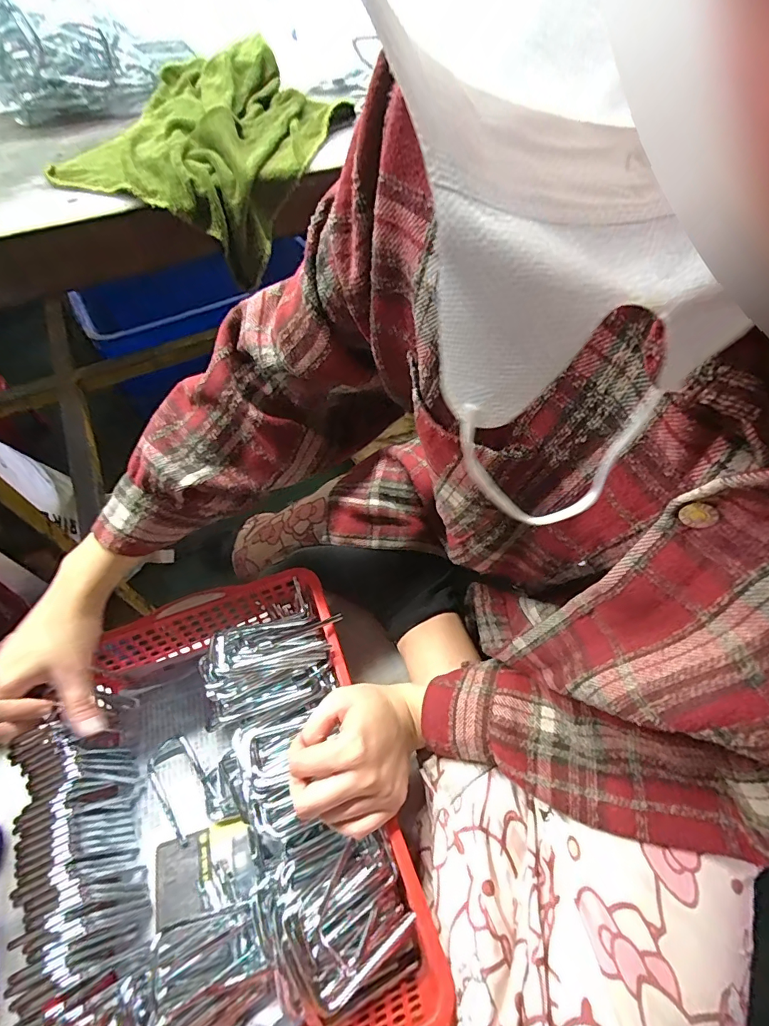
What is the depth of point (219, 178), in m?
0.393
